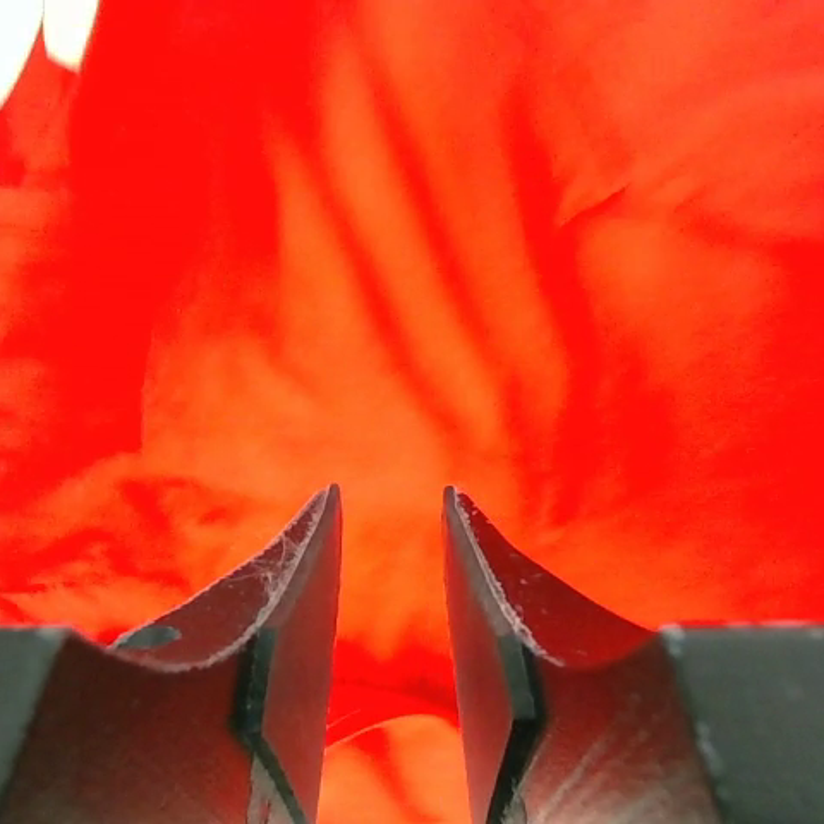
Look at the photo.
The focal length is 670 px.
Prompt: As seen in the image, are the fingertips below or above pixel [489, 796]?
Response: The fingertips appear above pixel [489, 796] in the image.

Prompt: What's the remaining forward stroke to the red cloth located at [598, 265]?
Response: About 9.8 cm, forward only.

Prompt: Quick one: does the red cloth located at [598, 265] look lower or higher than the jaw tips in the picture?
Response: The red cloth located at [598, 265] is higher in the picture.

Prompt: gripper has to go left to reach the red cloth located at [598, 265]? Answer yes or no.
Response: no

